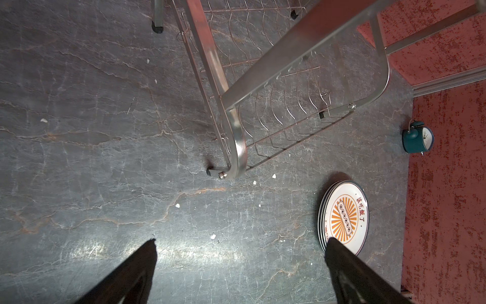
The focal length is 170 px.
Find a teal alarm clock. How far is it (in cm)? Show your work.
Pixel: (417, 136)
Opposite edges: (416, 152), (419, 121)
Apparent span = √((419 - 416)² + (152 - 121)²) = 31 px
Physical span ≈ 10.0 cm
Depth = focal length × physical span / apparent span = 170 × 10.0 / 31 = 54.8 cm
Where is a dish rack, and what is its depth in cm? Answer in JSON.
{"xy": [250, 43], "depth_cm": 34.4}
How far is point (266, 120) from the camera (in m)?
0.352
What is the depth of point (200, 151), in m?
0.288
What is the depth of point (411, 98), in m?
0.672
